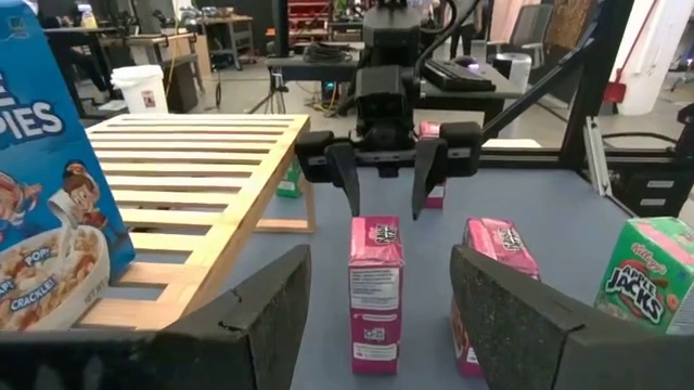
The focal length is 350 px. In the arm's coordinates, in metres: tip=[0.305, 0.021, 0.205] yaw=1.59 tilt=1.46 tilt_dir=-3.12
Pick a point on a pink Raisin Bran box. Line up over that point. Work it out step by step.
Pink Raisin Bran box: pixel (376, 263)
Going straight down, the gripper lands at: (378, 370)
Gap right in the picture ≈ 0.008 m
Gap up in the picture ≈ 0.120 m
Picture right, in the arm's axes = (cos(yaw), sin(yaw)) = (cos(1.59), sin(1.59)) = (-0.019, 1.000)
Picture up, in the arm's axes = (-sin(yaw), cos(yaw)) = (-1.000, -0.019)
Move = gap right × picture right + gap up × picture up = 0.008 × (-0.019, 1.000) + 0.120 × (-1.000, -0.019) = (-0.120, 0.006) m
Target = tip + move = (0.305, 0.021) + (-0.120, 0.006) = (0.185, 0.027) m
Distance to move = √((-0.120)² + 0.006²) = 0.120 m
Already lined up (within 0.02 m)? 0.120 ≥ 0.02, so no
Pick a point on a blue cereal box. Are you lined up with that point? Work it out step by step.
Blue cereal box: pixel (66, 245)
Going straight down, the gripper lands at: (378, 370)
Gap right in the picture ≈ -0.127 m
Gap up in the picture ≈ 0.029 m
Picture right, in the arm's axes = (cos(yaw), sin(yaw)) = (cos(1.59), sin(1.59)) = (-0.019, 1.000)
Picture up, in the arm's axes = (-sin(yaw), cos(yaw)) = (-1.000, -0.019)
Move = gap right × picture right + gap up × picture up = -0.127 × (-0.019, 1.000) + 0.029 × (-1.000, -0.019) = (-0.027, -0.128) m
Target = tip + move = (0.305, 0.021) + (-0.027, -0.128) = (0.278, -0.107) m
Distance to move = √((-0.027)² + (-0.128)²) = 0.131 m
Lined up (within 0.02 m)? 0.131 ≥ 0.02, so no
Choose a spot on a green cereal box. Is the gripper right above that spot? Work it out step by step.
Green cereal box: pixel (644, 296)
Going straight down, the gripper lands at: (378, 370)
Gap right in the picture ≈ 0.231 m
Gap up in the picture ≈ 0.133 m
Picture right, in the arm's axes = (cos(yaw), sin(yaw)) = (cos(1.59), sin(1.59)) = (-0.019, 1.000)
Picture up, in the arm's axes = (-sin(yaw), cos(yaw)) = (-1.000, -0.019)
Move = gap right × picture right + gap up × picture up = 0.231 × (-0.019, 1.000) + 0.133 × (-1.000, -0.019) = (-0.137, 0.228) m
Target = tip + move = (0.305, 0.021) + (-0.137, 0.228) = (0.168, 0.249) m
Distance to move = √((-0.137)² + 0.228²) = 0.266 m
Lined up (within 0.02 m)? 0.266 ≥ 0.02, so no
